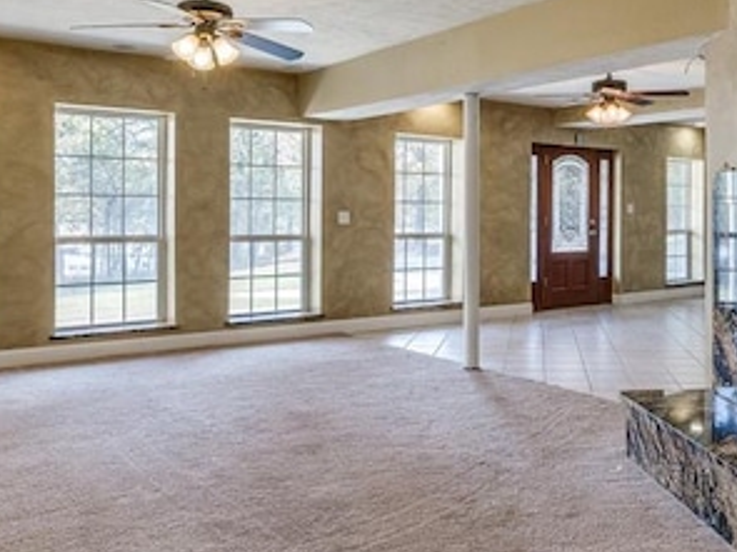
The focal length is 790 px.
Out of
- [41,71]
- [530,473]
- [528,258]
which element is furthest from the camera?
[528,258]

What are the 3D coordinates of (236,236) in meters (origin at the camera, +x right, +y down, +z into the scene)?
(-1.25, -0.41, 7.87)

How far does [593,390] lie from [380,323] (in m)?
3.35

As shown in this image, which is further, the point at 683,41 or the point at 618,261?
the point at 618,261

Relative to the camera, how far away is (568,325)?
8512 mm

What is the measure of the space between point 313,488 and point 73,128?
14.8ft

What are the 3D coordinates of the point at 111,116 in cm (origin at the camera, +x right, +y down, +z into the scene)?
(-222, -142, 713)

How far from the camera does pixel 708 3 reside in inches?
150

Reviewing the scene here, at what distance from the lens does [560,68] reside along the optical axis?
4.92 m

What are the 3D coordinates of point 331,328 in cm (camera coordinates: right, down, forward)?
(-35, 53, 832)

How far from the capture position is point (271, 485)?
382 centimetres

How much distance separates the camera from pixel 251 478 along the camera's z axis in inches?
154

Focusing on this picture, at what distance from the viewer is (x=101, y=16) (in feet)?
18.6

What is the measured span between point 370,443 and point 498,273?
5.07 m

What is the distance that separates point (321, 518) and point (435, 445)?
3.70 feet

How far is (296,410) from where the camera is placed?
520cm

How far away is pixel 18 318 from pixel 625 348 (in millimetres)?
5236

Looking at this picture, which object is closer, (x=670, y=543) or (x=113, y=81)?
(x=670, y=543)

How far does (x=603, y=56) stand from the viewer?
4.50 m

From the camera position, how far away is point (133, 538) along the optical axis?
10.8 ft

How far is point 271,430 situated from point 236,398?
863 mm

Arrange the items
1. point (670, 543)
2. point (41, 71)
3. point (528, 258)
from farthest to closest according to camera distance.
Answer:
1. point (528, 258)
2. point (41, 71)
3. point (670, 543)

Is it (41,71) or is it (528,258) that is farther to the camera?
(528,258)
